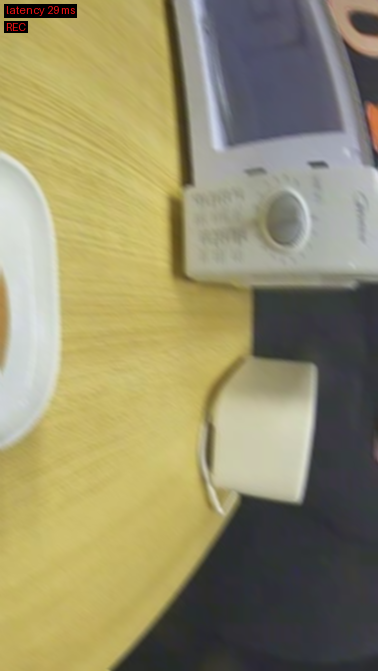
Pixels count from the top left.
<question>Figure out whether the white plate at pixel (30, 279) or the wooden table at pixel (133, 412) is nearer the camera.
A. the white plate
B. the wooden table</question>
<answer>A.</answer>
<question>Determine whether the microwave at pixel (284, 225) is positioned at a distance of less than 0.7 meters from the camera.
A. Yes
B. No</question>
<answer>A.</answer>
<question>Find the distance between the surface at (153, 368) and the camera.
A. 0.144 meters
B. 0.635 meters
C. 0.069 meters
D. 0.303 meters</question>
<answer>D.</answer>
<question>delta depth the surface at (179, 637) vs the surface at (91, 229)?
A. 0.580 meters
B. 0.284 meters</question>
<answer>A.</answer>
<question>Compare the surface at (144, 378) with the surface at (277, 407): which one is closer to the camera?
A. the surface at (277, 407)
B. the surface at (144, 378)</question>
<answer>B.</answer>
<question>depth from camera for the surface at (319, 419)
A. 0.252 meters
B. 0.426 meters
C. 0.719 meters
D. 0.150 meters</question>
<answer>C.</answer>
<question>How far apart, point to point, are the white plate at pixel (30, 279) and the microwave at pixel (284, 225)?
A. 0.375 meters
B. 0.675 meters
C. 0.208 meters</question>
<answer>C.</answer>
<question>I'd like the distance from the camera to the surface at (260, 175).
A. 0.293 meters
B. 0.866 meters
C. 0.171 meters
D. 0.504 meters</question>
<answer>A.</answer>
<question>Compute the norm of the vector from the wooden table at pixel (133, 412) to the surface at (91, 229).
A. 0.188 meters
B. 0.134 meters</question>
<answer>B.</answer>
